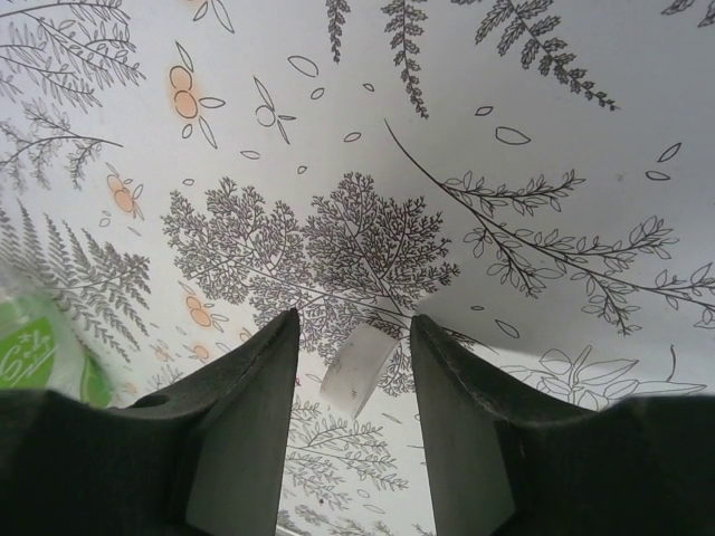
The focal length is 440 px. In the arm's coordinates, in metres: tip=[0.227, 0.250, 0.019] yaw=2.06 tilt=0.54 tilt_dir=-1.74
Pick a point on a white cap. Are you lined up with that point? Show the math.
White cap: pixel (358, 371)
Going straight down, the gripper lands at: (365, 308)
Gap right in the image ~ 0.004 m
Gap up in the image ~ -0.016 m
Image right, in the arm's axes = (cos(yaw), sin(yaw)) = (cos(2.06), sin(2.06)) = (-0.470, 0.883)
Image up, in the arm's axes = (-sin(yaw), cos(yaw)) = (-0.883, -0.470)
Move = gap right * image right + gap up * image up = 0.004 * (-0.470, 0.883) + (-0.016) * (-0.883, -0.470) = (0.012, 0.011) m
Target = tip + move = (0.227, 0.250) + (0.012, 0.011) = (0.239, 0.261) m
Length of the move = sqrt(0.012**2 + 0.011**2) = 0.016 m
Lined up (within 0.02 m)? 0.016 < 0.02, so yes
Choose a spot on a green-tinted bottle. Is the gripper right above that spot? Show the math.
Green-tinted bottle: pixel (31, 352)
Going straight down, the gripper lands at: (365, 308)
Gap right in the image ~ -0.179 m
Gap up in the image ~ -0.066 m
Image right, in the arm's axes = (cos(yaw), sin(yaw)) = (cos(2.06), sin(2.06)) = (-0.470, 0.883)
Image up, in the arm's axes = (-sin(yaw), cos(yaw)) = (-0.883, -0.470)
Move = gap right * image right + gap up * image up = -0.179 * (-0.470, 0.883) + (-0.066) * (-0.883, -0.470) = (0.142, -0.127) m
Target = tip + move = (0.227, 0.250) + (0.142, -0.127) = (0.369, 0.123) m
Length of the move = sqrt(0.142**2 + (-0.127)**2) = 0.191 m
Lined up (within 0.02 m)? 0.191 >= 0.02, so no
